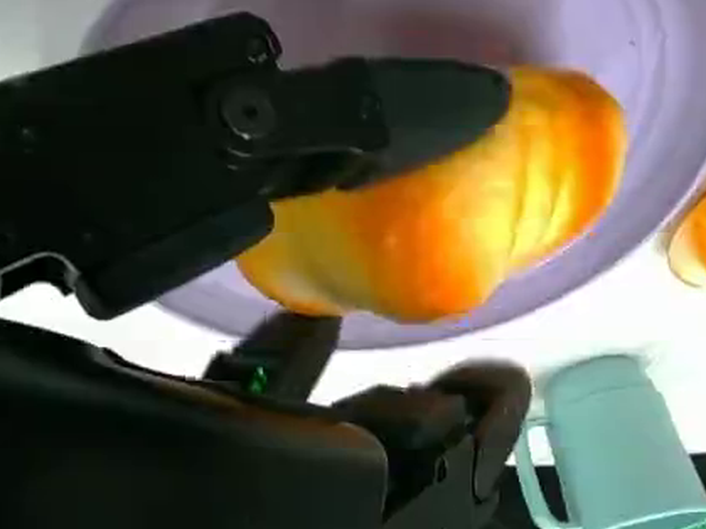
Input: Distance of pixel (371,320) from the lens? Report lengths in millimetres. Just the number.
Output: 276
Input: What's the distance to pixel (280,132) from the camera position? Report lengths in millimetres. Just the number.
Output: 81
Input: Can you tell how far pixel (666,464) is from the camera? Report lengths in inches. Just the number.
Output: 13.4
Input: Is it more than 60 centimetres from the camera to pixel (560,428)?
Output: No.
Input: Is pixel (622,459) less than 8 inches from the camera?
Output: No.
